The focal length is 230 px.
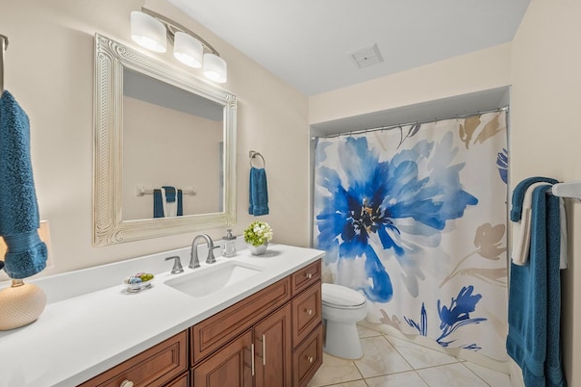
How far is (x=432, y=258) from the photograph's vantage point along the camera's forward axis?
6.01ft

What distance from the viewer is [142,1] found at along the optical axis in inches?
47.9

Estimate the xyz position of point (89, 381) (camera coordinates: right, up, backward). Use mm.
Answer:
(-483, -455, -567)

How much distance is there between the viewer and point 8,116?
659 millimetres

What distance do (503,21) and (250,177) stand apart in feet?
6.09

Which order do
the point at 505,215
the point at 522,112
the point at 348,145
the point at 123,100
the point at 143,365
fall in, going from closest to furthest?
the point at 143,365 < the point at 123,100 < the point at 522,112 < the point at 505,215 < the point at 348,145

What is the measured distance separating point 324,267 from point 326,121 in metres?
1.48

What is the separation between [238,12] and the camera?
1361mm

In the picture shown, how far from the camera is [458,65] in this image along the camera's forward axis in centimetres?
173

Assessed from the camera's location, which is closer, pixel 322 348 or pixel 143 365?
pixel 143 365

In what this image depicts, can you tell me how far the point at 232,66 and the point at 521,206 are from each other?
1.83m

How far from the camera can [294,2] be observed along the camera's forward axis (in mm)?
1289

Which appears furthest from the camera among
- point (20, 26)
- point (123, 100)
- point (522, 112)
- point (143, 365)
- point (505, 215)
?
point (505, 215)

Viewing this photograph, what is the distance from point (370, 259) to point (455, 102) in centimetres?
148

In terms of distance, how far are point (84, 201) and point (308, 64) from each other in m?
1.71

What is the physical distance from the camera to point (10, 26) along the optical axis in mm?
855

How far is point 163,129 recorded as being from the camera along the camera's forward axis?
129 cm

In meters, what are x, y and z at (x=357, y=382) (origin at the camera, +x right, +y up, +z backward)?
(0.46, -1.30, -1.56)

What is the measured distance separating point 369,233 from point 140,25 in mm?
2095

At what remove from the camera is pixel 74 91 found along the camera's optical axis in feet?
3.24

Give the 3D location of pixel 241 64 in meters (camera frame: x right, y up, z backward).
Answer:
(-0.35, 0.94, -1.74)

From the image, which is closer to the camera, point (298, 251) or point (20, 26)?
point (20, 26)

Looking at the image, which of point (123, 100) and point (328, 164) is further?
point (328, 164)
